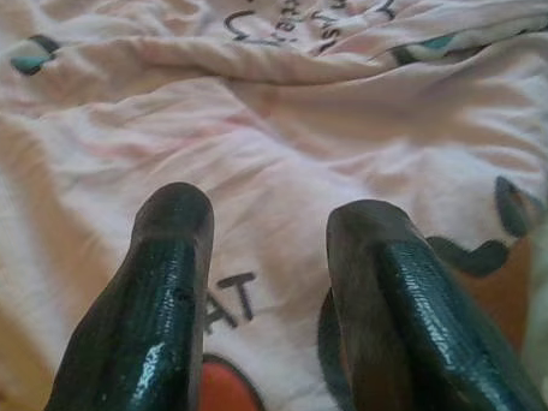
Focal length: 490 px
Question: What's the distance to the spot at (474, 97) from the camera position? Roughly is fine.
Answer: About 29 cm

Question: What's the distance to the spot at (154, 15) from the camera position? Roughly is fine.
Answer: About 34 cm

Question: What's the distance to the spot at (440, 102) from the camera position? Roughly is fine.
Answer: About 29 cm

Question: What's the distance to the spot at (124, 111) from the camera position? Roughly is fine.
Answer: About 28 cm

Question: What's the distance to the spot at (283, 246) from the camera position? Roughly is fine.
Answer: About 22 cm

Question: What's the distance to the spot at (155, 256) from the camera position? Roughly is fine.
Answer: About 7 cm

